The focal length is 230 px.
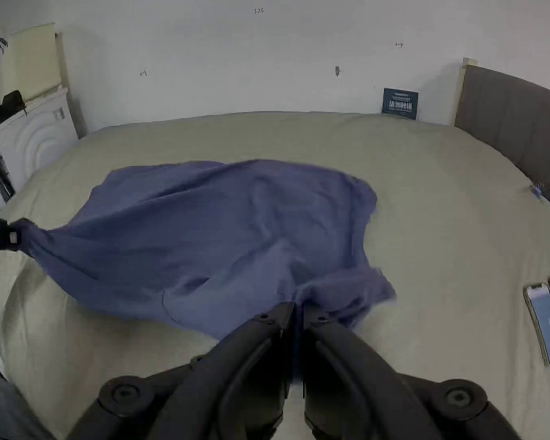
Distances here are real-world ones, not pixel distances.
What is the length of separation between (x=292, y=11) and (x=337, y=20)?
19.3cm

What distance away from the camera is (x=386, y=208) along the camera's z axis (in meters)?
0.364

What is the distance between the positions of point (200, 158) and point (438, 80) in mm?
1069

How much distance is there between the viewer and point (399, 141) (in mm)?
584

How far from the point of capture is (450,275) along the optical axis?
0.813ft

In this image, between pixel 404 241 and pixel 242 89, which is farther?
pixel 242 89

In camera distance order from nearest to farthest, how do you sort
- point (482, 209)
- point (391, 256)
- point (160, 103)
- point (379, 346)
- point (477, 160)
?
point (379, 346) < point (391, 256) < point (482, 209) < point (477, 160) < point (160, 103)

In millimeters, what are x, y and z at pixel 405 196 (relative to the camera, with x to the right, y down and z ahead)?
(246, -43, 382)

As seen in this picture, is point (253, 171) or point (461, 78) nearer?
point (253, 171)

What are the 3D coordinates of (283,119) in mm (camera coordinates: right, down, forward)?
(28, -377, 805)

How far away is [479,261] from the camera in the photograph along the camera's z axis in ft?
0.816

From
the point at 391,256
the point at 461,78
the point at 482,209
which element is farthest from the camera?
the point at 461,78

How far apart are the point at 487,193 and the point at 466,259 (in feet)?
0.759

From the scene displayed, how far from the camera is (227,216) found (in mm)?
281

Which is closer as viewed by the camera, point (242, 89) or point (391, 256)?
point (391, 256)

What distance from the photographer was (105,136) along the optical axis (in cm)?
95.4

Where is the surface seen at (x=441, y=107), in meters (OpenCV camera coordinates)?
(0.795, -0.536, 0.808)

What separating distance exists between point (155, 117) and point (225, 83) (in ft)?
1.495

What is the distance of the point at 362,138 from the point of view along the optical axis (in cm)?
60.7

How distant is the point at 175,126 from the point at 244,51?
0.444 m

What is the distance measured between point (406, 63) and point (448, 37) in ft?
0.879

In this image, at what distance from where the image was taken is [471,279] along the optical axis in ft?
0.763

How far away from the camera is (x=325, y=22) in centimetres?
68.4
